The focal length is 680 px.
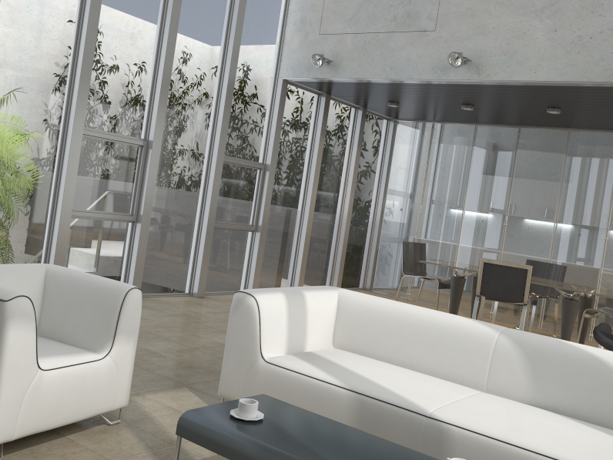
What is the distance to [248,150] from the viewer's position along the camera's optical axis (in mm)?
8197

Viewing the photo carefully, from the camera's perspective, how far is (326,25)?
26.1ft

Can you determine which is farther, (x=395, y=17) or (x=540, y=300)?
(x=540, y=300)

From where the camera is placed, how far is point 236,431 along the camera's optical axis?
2499 mm

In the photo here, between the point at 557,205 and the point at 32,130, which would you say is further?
the point at 557,205

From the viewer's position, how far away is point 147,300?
7068 millimetres

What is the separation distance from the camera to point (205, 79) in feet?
24.6

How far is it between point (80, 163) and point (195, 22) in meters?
2.02

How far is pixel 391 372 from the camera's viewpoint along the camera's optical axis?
374 cm

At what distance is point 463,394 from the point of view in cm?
349

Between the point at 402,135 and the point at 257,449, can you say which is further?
the point at 402,135

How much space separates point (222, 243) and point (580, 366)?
17.3 ft

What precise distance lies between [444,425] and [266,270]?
230 inches

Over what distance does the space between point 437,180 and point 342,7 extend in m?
3.24

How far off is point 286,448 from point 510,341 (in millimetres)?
1713

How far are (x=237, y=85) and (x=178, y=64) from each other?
0.91 meters

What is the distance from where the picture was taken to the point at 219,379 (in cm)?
455

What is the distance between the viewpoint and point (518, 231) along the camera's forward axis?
924 cm

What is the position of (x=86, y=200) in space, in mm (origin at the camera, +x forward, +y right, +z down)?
(6549, -2085, -279)

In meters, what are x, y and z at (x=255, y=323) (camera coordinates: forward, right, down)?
(3.76, -0.28, 0.51)

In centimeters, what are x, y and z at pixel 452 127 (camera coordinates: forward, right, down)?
(992, 214, -150)

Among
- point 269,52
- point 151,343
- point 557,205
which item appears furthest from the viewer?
point 557,205

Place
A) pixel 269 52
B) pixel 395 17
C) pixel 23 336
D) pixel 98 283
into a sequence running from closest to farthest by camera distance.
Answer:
pixel 23 336 < pixel 98 283 < pixel 395 17 < pixel 269 52
